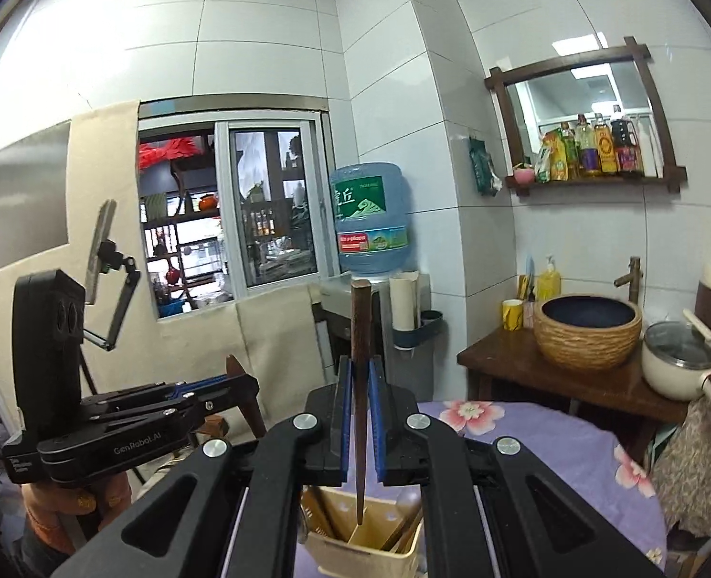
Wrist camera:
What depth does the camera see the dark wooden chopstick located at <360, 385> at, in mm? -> ~118 millimeters
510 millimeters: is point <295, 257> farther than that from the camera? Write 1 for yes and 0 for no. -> 1
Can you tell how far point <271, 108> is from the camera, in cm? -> ~100.1 centimeters
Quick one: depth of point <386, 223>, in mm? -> ~965 millimeters
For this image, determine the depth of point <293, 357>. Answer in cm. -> ~115.6 centimeters
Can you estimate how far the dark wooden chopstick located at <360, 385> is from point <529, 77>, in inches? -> ~52.0 inches
